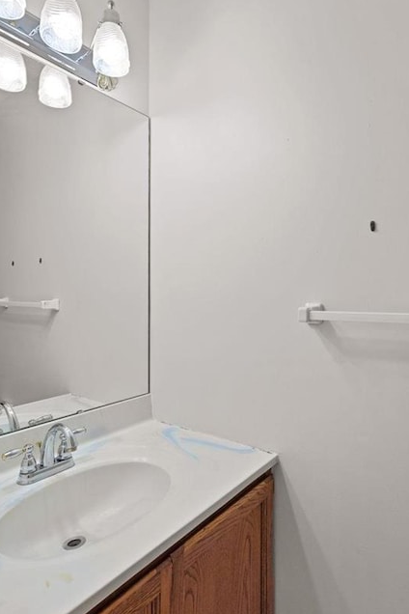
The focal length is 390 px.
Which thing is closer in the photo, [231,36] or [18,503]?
[18,503]

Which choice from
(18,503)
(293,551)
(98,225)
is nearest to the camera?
(18,503)

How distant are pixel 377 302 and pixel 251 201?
485mm

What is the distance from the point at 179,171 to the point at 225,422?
34.6 inches

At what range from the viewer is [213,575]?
93 centimetres

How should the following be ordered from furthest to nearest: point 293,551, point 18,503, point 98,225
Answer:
point 98,225 → point 293,551 → point 18,503

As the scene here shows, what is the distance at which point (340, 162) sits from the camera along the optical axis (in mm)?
1031

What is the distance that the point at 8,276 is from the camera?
1103mm

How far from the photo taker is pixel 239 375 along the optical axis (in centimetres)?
124

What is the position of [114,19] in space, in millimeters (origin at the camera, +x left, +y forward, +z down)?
(285, 1227, -913)

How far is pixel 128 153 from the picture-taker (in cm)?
144

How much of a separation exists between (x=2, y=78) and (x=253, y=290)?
93cm

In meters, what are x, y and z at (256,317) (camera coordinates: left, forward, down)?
(-0.16, 1.20, 0.03)

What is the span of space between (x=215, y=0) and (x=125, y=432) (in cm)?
149

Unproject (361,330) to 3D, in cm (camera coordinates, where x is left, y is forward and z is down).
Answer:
(-41, 101, 6)

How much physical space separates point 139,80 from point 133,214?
1.67ft

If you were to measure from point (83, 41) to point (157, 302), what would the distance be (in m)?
0.90

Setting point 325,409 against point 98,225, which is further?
point 98,225

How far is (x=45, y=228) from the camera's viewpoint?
3.95 feet

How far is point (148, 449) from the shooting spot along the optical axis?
4.03 ft

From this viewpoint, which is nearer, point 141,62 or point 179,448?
point 179,448

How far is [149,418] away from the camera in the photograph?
1480 mm

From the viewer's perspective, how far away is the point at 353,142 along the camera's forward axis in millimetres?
1010
